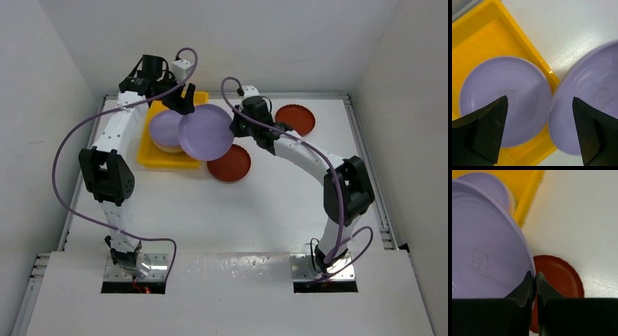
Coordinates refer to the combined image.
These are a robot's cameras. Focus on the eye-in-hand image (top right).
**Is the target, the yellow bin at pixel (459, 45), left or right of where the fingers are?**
left

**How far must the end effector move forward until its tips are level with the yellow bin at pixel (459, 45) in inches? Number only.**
8.8

